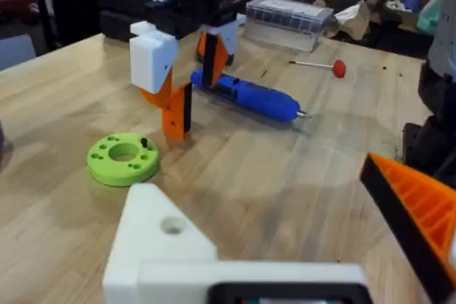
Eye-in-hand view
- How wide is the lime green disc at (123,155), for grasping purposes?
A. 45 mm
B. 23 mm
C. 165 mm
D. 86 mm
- D.
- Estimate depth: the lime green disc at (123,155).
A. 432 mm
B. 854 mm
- A.
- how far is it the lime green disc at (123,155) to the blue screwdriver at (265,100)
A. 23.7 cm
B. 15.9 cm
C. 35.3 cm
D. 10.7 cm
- A.
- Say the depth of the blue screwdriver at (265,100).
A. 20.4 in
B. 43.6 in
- A.
